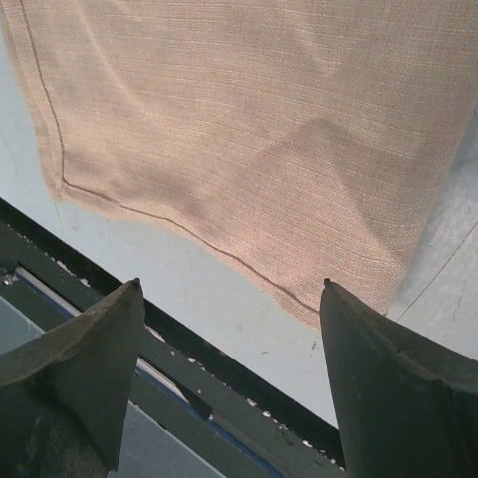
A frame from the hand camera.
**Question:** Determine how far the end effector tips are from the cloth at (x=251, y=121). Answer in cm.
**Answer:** 8.3 centimetres

